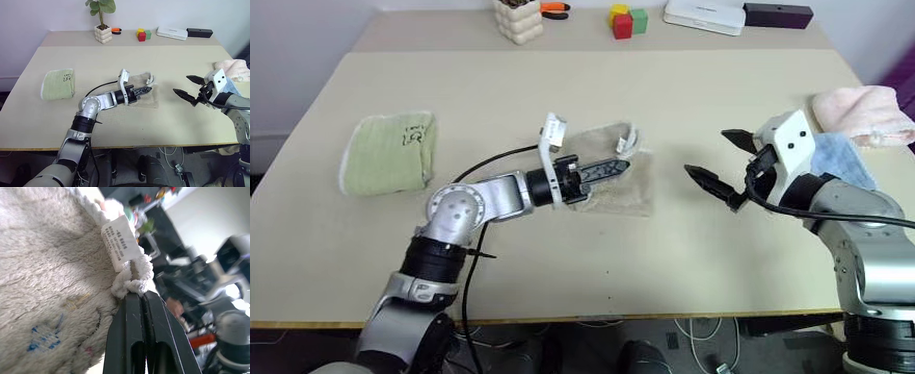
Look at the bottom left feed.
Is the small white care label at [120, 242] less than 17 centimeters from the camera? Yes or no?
yes
